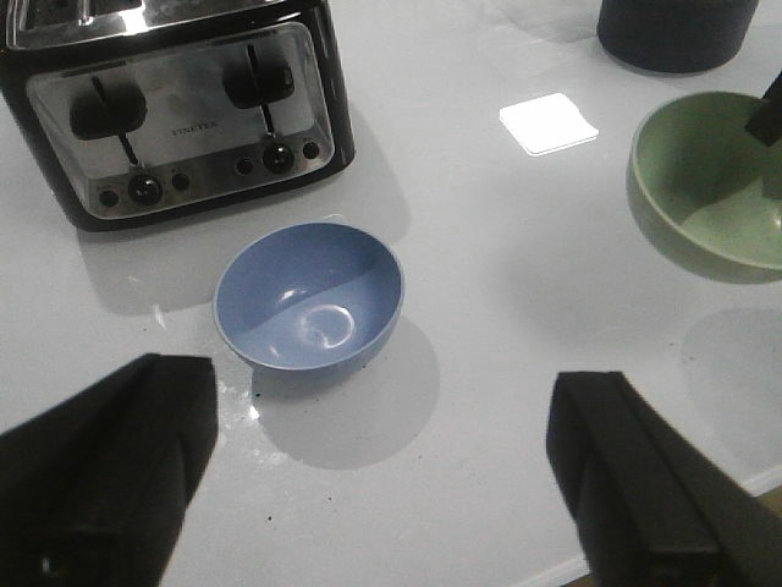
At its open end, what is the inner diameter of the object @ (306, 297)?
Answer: 12.9 centimetres.
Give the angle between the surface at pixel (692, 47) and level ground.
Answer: 89 deg.
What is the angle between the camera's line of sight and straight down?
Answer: 39 deg.
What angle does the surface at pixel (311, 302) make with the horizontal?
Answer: 10 deg.
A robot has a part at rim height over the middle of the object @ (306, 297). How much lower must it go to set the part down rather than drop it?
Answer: 5.0 centimetres.
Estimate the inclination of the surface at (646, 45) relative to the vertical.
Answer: 2 deg.
